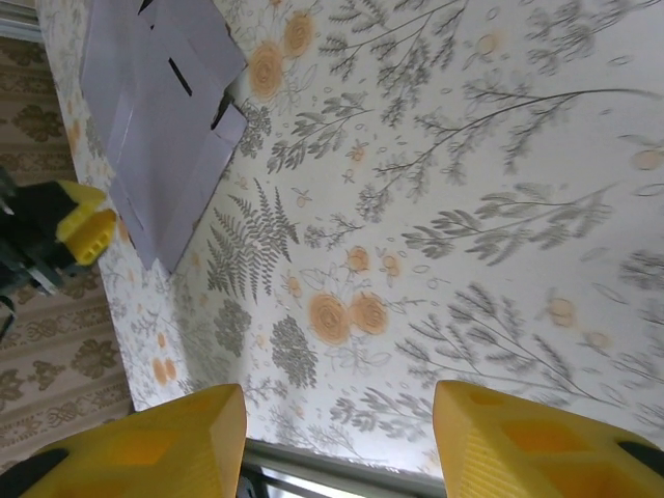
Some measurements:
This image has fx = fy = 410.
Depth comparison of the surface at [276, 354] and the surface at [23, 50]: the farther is the surface at [23, 50].
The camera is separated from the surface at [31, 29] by 70 centimeters.
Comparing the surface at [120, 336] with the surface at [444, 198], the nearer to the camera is the surface at [444, 198].
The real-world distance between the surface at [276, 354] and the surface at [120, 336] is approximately 41 centimeters.
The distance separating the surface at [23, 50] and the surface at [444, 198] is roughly 85 centimeters.
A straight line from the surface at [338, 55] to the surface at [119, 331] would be 57 centimeters long.
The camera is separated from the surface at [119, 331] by 64 centimeters.
